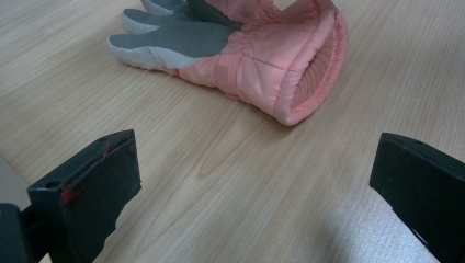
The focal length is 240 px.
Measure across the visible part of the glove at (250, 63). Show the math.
Real span ≈ 17.4 cm
Opposite edges: (126, 63), (341, 63)
Span in the image = 341 - 126 = 215 px
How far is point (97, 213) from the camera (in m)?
0.062
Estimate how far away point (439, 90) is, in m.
0.158
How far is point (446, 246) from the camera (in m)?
0.064
